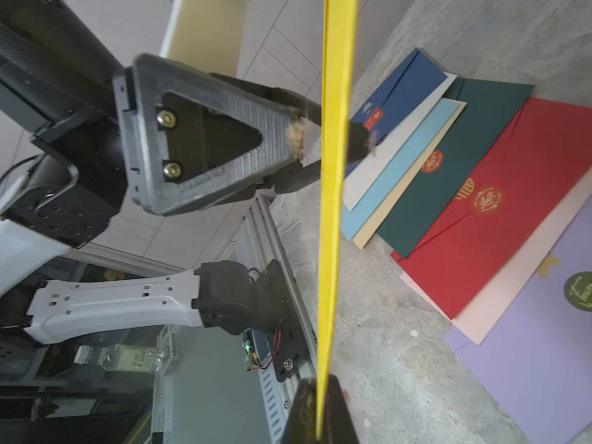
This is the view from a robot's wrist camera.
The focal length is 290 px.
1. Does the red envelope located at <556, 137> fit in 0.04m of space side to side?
no
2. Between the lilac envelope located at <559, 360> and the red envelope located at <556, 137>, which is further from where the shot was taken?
the red envelope
